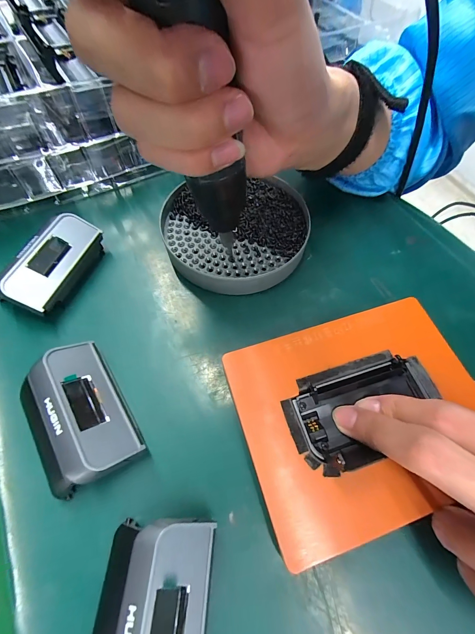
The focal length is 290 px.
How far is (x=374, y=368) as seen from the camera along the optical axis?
170mm

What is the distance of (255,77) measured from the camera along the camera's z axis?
108mm

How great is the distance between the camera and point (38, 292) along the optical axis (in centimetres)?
19.1

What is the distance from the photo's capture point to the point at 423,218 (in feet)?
0.814

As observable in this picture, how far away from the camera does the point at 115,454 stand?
0.471ft

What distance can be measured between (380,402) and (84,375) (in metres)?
0.167

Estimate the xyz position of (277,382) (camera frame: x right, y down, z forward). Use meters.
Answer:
(0.024, 0.038, 0.166)

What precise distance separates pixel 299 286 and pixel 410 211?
13.4 centimetres

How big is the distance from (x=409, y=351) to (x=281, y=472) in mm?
106

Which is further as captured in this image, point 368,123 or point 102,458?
point 368,123

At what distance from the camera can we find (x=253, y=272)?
0.212 m

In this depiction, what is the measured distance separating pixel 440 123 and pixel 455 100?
0.019 metres

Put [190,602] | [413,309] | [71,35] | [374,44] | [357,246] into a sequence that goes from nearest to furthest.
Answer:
1. [71,35]
2. [190,602]
3. [413,309]
4. [357,246]
5. [374,44]

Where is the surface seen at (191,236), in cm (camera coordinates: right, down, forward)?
(-3.5, -6.3, 22.7)

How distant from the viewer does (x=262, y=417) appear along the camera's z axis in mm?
155

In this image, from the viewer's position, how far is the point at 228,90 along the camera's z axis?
109 millimetres

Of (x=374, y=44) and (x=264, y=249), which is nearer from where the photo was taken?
(x=264, y=249)

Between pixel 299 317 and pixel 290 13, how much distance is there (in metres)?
0.153

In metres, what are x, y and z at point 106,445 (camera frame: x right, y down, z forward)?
(-0.066, 0.065, 0.145)

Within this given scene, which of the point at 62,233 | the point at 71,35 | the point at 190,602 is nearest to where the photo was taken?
the point at 71,35

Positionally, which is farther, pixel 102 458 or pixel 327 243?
pixel 327 243

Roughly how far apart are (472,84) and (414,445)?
0.266 m

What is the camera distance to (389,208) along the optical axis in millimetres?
256
